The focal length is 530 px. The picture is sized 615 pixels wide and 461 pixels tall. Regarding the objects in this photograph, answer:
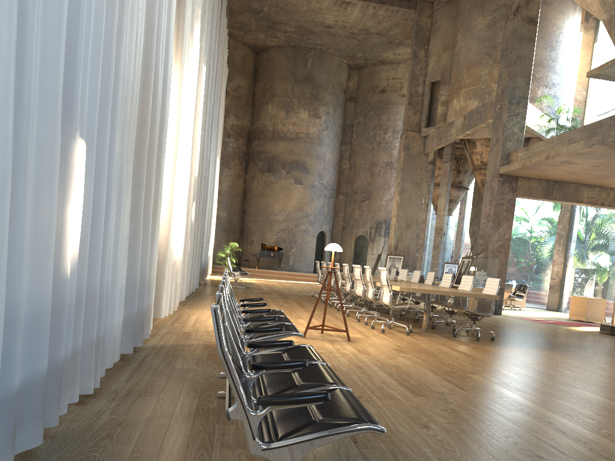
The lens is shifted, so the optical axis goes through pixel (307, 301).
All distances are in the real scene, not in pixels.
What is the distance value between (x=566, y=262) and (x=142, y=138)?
34.1 m

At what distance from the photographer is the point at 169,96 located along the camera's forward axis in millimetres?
5463

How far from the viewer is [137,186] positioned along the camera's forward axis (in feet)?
14.4

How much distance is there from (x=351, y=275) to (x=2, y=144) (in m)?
10.5

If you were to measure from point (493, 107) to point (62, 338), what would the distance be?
1578 cm

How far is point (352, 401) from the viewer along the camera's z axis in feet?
7.81

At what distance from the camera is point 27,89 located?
1950 millimetres

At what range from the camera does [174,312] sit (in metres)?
8.36

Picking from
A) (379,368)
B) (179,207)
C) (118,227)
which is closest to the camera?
(118,227)

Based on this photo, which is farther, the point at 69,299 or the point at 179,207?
the point at 179,207

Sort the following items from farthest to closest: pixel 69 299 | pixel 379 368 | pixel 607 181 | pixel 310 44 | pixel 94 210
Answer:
1. pixel 310 44
2. pixel 607 181
3. pixel 379 368
4. pixel 94 210
5. pixel 69 299

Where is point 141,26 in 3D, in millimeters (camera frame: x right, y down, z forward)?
(-1248, -2074, 3968)

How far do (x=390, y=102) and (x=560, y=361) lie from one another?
23.3 m

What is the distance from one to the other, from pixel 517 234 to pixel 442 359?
115 feet

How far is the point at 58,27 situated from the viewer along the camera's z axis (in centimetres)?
219

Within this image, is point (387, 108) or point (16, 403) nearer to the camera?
point (16, 403)

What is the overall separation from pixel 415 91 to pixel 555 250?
8.23m

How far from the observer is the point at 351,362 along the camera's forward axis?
5.57 m

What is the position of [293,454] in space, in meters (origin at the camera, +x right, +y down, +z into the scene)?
(-0.05, 0.57, 1.99)

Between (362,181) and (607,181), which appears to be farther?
(362,181)

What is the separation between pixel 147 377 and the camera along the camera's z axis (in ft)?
13.5

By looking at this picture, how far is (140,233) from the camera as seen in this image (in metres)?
4.45

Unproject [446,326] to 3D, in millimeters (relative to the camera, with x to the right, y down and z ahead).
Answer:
(2684, 483, 10188)
